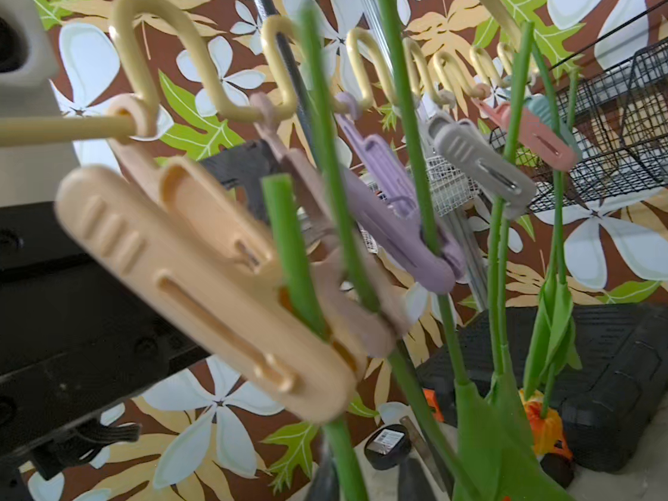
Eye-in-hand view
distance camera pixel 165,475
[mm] 687 millimetres
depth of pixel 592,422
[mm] 429 millimetres
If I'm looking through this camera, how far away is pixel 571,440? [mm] 452 millimetres
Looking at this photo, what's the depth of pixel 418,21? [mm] 784 millimetres
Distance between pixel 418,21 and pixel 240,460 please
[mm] 842 millimetres
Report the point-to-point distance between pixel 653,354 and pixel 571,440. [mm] 162 millimetres
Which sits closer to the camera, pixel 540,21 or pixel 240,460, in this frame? Pixel 540,21
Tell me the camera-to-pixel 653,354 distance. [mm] 489 millimetres
